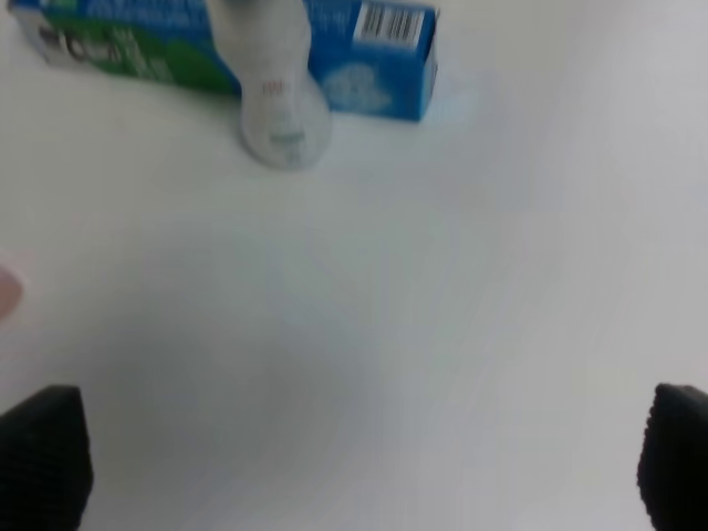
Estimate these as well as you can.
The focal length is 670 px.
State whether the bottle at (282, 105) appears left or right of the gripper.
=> left
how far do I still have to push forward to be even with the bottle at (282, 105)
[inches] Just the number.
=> 10.3
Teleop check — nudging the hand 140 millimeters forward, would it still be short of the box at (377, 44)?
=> Yes.
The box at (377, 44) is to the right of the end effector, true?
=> Yes.
